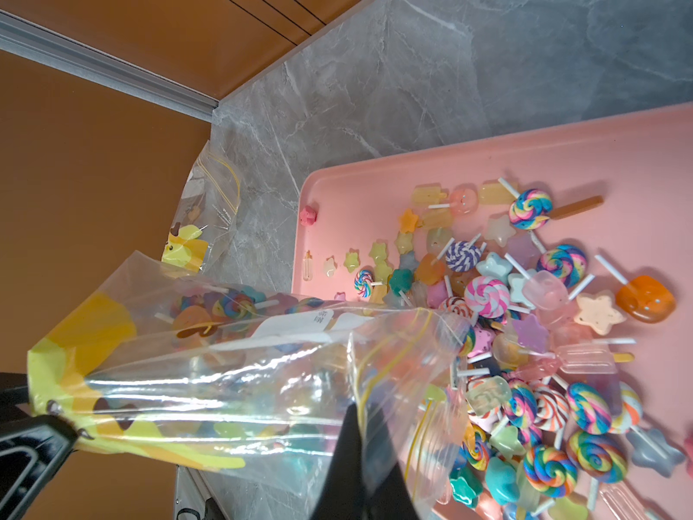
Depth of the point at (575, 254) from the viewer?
That's 17.1 cm.
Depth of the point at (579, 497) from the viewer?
That's 16.9 cm.
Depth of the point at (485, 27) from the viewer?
That's 22.6 cm.
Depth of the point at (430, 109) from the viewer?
That's 26.0 cm.
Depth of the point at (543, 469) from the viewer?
That's 17.4 cm.
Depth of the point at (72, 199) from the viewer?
That's 57.9 cm.
